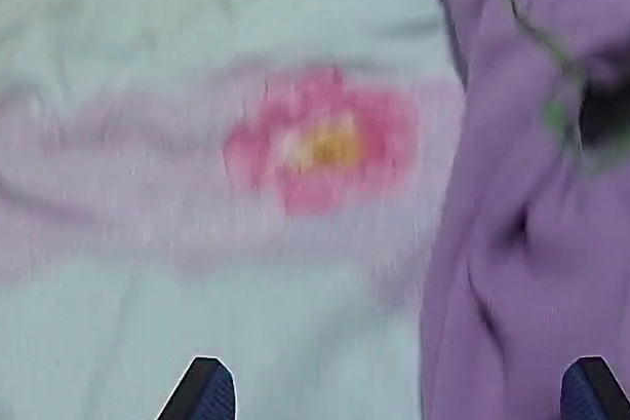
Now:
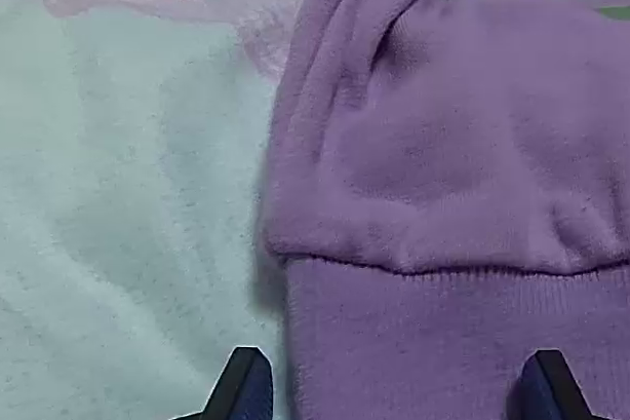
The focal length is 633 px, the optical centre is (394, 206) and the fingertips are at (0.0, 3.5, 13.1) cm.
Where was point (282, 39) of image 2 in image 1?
[422, 272]
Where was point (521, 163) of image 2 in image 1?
out of view
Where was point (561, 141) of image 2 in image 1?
out of view
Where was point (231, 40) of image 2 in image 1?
[370, 282]
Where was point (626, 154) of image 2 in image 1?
out of view
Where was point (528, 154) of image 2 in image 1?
out of view
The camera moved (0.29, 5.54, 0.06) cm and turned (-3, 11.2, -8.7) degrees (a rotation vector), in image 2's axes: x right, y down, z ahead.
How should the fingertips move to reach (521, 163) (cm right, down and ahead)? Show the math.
Match in image 1: out of view, so can't triangulate
Depth ≈ 14.3 cm
Right of the camera = (x - centre x) · depth / focal length = (521 - 394) · 14.3 / 633 = 2.9 cm
Down from the camera = (y - centre y) · depth / focal length = (163 - 206) · 14.3 / 633 = -1.0 cm
Offset = (right, down, depth) - fingertips = (2.9, -1.0, 14.3) - (0.0, 3.5, 13.1) = (2.9, -4.5, 1.2) cm
Between the fingers? no
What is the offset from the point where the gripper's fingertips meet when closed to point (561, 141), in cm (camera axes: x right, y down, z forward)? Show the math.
Match in image 1: out of view, so can't triangulate
Depth ≈ 14.8 cm
Right of the camera = (x - centre x) · depth / focal length = (561 - 394) · 14.8 / 633 = 3.9 cm
Down from the camera = (y - centre y) · depth / focal length = (141 - 206) · 14.8 / 633 = -1.5 cm
Offset = (right, down, depth) - fingertips = (3.9, -1.5, 14.8) - (0.0, 3.5, 13.1) = (3.9, -5.0, 1.7) cm
Between the fingers? no
